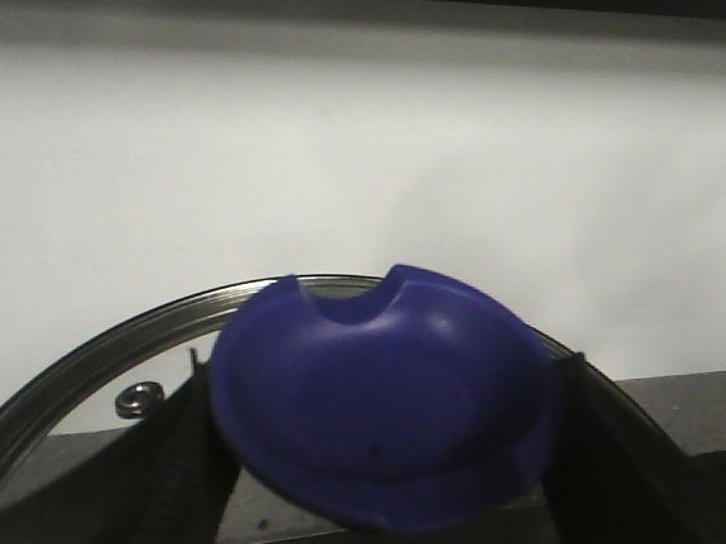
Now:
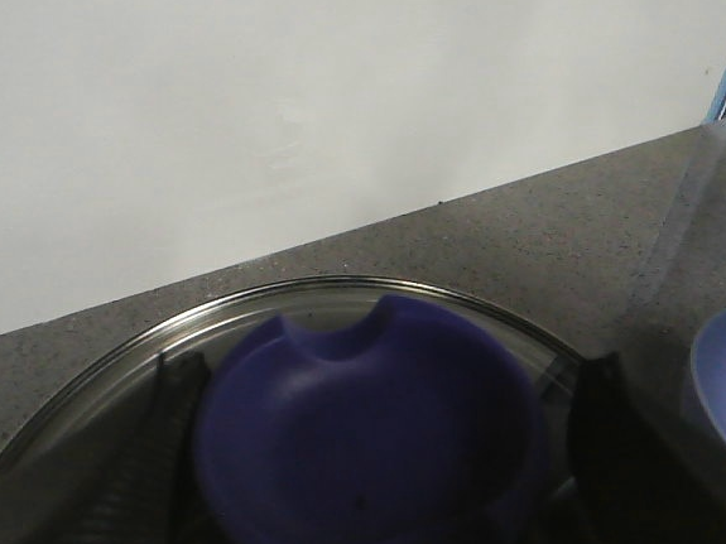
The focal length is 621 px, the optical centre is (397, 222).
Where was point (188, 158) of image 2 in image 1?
[585, 299]
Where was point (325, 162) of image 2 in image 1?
[680, 318]
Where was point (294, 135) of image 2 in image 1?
[665, 294]
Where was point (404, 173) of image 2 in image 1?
out of view
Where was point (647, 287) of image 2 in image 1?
out of view
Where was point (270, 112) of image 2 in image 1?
[653, 275]
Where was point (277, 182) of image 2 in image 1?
[639, 328]
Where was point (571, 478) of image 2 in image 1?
on the gripper
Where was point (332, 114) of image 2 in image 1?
[699, 282]
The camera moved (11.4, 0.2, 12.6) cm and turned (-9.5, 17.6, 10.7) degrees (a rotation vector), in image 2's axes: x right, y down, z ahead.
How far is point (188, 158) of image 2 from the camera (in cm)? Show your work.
Match in image 1: (585, 299)
Lens distortion: small
Corrected for the turn = (585, 299) rotated by (9.5, -17.6, -10.7) degrees = (390, 177)
Disparity in x = 390 - 188 = 202 px
Pixels from centre = 390 - 397 = -7 px
Depth = (focal length * move right - pixels from centre * move ahead) / disparity = (621 * 11.4 - (-7) * 12.6) / 202 = (7079.4 - (-88.2)) / 202 = 7167.6 / 202 = 35.5 cm
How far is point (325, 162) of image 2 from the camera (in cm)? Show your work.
Match in image 1: (680, 318)
Lens distortion: small
Corrected for the turn = (680, 318) rotated by (9.5, -17.6, -10.7) degrees = (474, 178)
Disparity in x = 474 - 325 = 149 px
Pixels from centre = 474 - 397 = 77 px
Depth = (focal length * move right - pixels from centre * move ahead) / disparity = (621 * 11.4 - 77 * 12.6) / 149 = (7079.4 - 970.2) / 149 = 6109.2 / 149 = 41.0 cm
